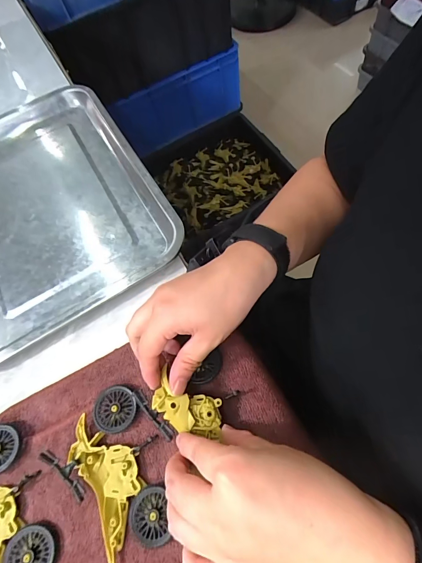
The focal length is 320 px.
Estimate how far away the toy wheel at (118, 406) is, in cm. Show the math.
Opposite edges: (115, 385), (115, 434)
Actual span ≈ 4.3 cm
Apparent span = 434 - 385 = 49 px
Depth = focal length * actual span / apparent span = 320 * 4.3 / 49 = 28.1 cm
